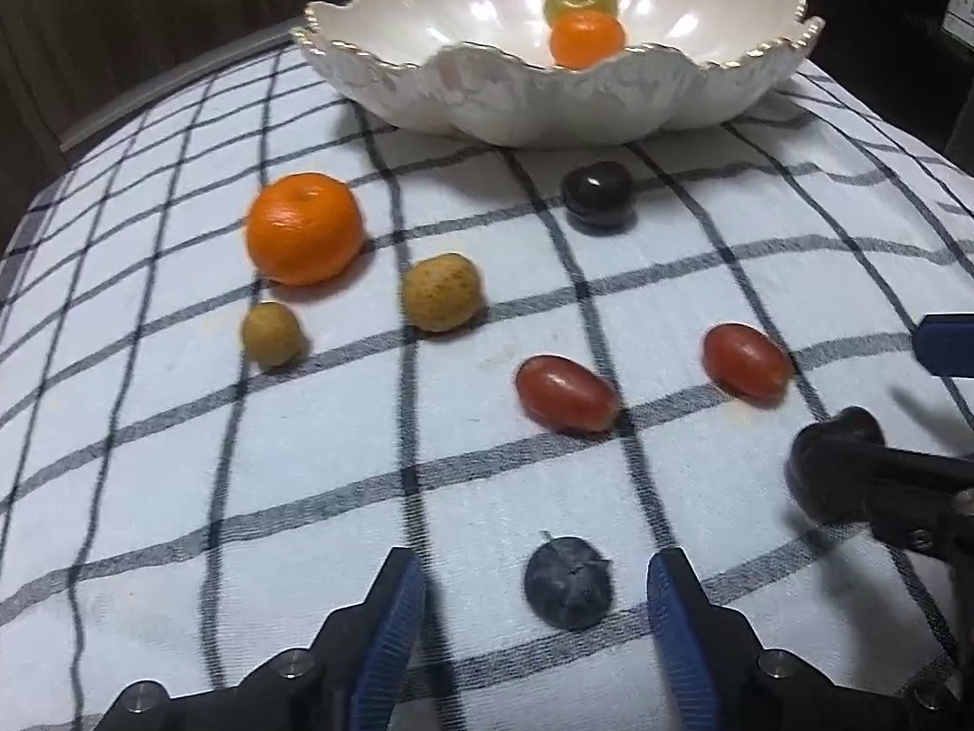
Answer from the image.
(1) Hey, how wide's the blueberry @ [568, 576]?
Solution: About 0.8 inches across.
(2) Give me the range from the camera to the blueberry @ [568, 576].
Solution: About 4.7 inches.
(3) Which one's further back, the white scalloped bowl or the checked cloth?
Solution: It's the white scalloped bowl.
